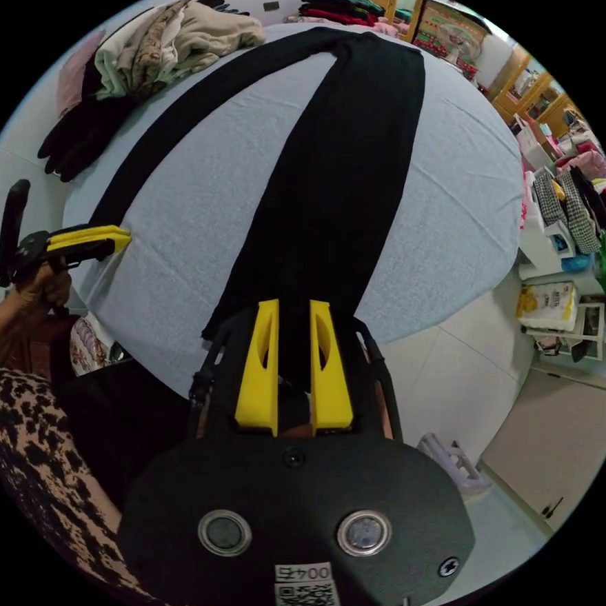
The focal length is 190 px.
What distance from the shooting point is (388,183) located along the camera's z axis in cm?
26.8

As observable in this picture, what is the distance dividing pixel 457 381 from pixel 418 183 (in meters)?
1.578

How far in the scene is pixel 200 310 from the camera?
0.283 meters

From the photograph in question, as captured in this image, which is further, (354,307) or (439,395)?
(439,395)

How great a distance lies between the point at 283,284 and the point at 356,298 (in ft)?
0.343

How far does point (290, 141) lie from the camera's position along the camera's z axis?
0.911 ft

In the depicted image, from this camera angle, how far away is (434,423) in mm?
1176

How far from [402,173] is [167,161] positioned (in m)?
0.473

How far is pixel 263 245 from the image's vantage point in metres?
0.275

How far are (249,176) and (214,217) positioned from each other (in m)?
0.090

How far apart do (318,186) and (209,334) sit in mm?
286

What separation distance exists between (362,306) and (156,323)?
0.351m

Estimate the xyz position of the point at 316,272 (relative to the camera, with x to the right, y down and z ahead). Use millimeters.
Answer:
(19, -43, 270)

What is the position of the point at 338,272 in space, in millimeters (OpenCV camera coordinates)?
(50, -43, 268)

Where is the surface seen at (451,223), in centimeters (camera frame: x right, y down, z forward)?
(25.4, -13.8, 26.1)

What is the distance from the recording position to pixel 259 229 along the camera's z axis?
27.6cm

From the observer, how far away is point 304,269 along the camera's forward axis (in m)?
0.271

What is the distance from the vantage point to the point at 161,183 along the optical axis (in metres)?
0.295

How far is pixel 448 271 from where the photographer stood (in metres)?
0.258

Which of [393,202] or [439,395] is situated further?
[439,395]
